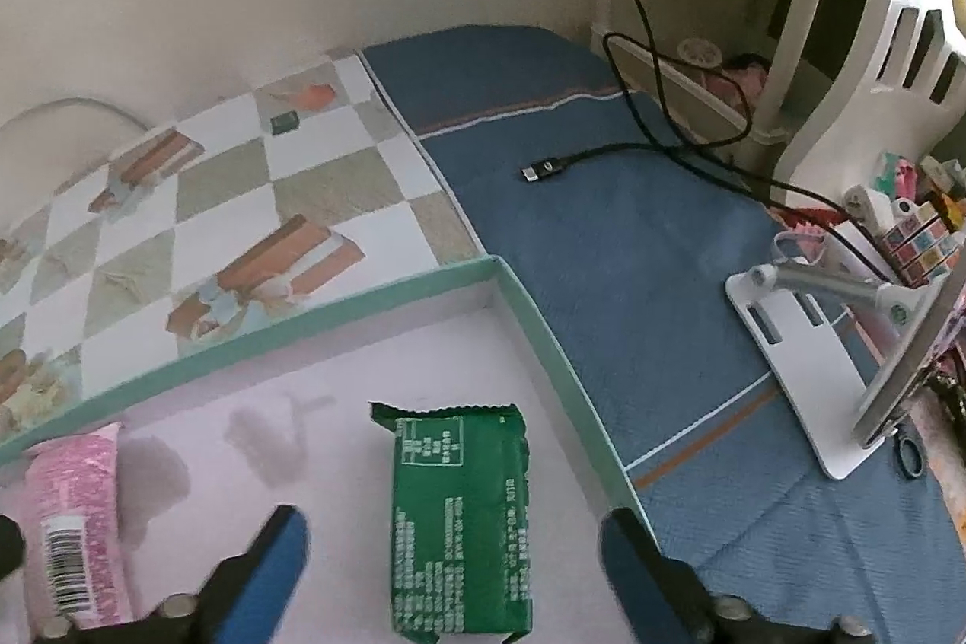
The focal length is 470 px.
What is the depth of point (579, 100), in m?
0.275
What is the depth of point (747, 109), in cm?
26.4
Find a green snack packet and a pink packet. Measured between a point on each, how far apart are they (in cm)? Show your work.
Green snack packet: at (460, 547), depth ~ 13.0 cm
Pink packet: at (67, 506), depth ~ 12.8 cm
Offset across the image ~ 14.7 cm
Depth offset = 13.0 - 12.8 = 0.2 cm
Distance = sqrt(offset across the image**2 + depth offset**2) = sqrt(14.7**2 + 0.2**2) = 14.7 cm
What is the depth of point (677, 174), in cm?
24.0
